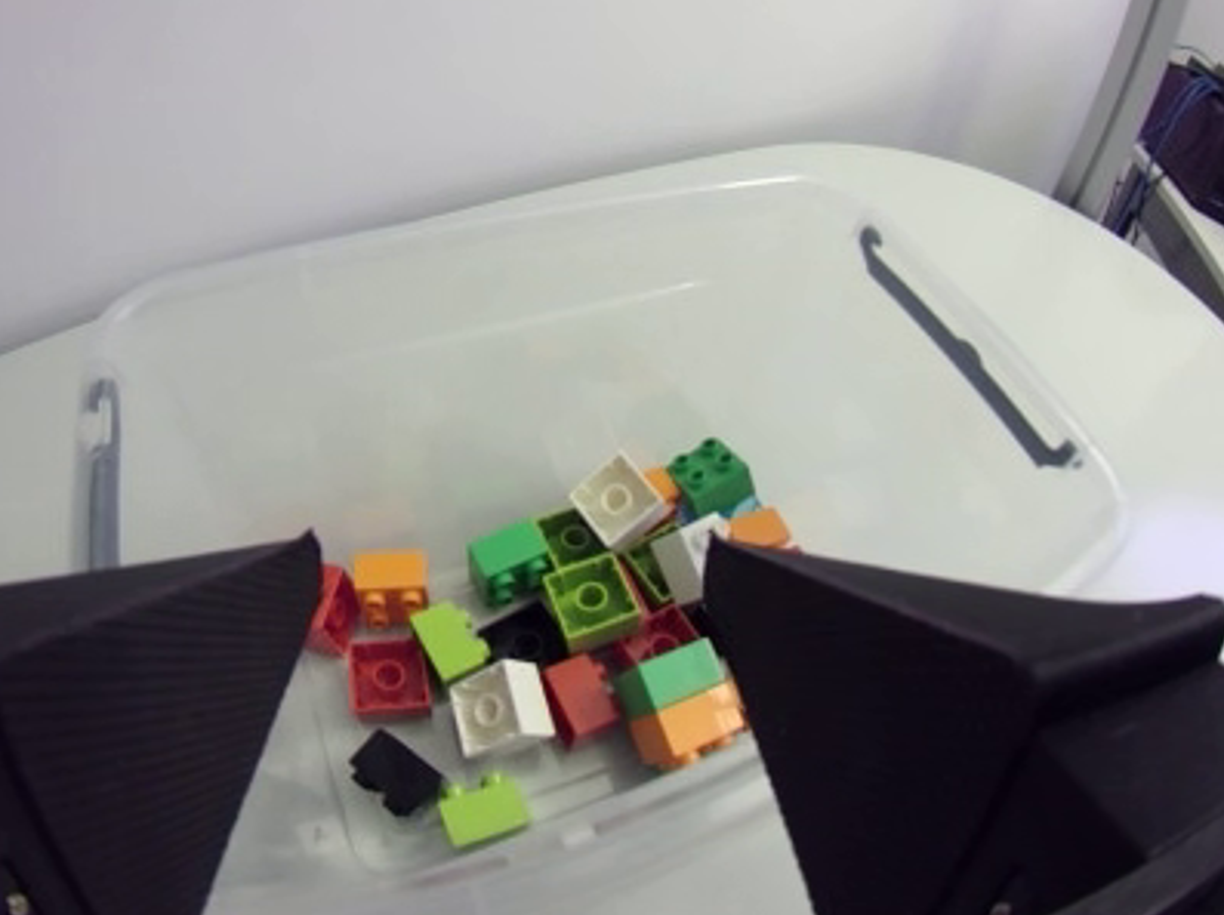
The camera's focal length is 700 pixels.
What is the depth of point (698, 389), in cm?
30.6
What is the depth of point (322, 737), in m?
0.266
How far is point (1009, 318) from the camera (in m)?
0.484
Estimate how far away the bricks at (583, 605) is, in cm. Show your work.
True span ≈ 3.5 cm
Edge pixels: (554, 620), (629, 583)
Span in pixels = √((629 − 554)² + (620 − 583)²) = 84 px
Distance = focal length × true span / span in pixels = 700 × 3.5 / 84 = 29.2 cm
